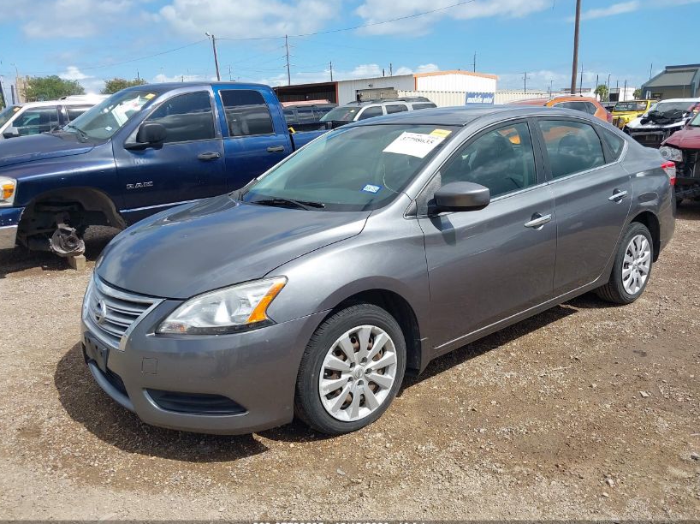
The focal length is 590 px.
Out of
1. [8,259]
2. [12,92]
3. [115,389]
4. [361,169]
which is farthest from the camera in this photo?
[12,92]

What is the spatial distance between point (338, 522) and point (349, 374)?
74cm

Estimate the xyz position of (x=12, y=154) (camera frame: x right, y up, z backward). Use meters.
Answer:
(-3.37, 1.07, -5.90)

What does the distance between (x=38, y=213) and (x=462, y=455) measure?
5.23 meters

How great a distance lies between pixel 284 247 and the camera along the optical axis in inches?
115

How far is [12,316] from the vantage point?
16.6 feet

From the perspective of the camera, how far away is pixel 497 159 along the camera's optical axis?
382cm

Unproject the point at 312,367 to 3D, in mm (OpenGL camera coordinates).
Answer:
(-180, -512, -2860)

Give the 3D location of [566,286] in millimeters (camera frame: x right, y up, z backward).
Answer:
(1543, -174, -4217)

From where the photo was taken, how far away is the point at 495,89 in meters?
50.0

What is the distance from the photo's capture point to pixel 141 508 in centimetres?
259

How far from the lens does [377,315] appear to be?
10.1ft

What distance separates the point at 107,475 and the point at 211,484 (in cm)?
52

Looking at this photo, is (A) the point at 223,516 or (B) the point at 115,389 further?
(B) the point at 115,389

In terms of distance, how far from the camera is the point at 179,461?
2940mm

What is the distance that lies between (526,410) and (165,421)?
198 cm

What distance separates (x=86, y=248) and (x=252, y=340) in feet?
18.2

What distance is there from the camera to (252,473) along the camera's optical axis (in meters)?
2.85

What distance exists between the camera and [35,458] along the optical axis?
2972 millimetres

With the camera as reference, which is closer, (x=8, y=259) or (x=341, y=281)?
(x=341, y=281)

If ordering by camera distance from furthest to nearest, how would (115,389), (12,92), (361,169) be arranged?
(12,92) > (361,169) > (115,389)

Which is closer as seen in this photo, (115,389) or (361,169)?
(115,389)

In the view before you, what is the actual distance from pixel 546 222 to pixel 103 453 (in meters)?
2.97
